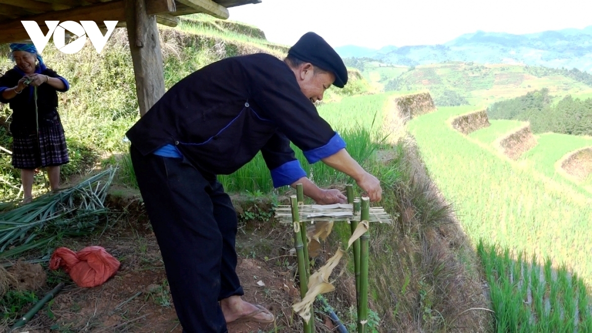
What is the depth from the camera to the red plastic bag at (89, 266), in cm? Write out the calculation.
Edge pixels: (49, 267), (120, 264)
Physical size across the line of sight ≈ 39.3 cm
Apparent size = √((120 - 49)² + (267 - 264)²) = 71 px
Focal length ≈ 410 px
Depth = focal length × physical size / apparent size = 410 × 39.3 / 71 = 226.9 cm
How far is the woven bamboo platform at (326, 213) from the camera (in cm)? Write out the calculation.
Edge pixels: (274, 217), (392, 216)
Physical size across the line of sight ≈ 40.0 cm
Apparent size = √((392 - 274)² + (217 - 216)²) = 118 px
Depth = focal length × physical size / apparent size = 410 × 40.0 / 118 = 139.0 cm
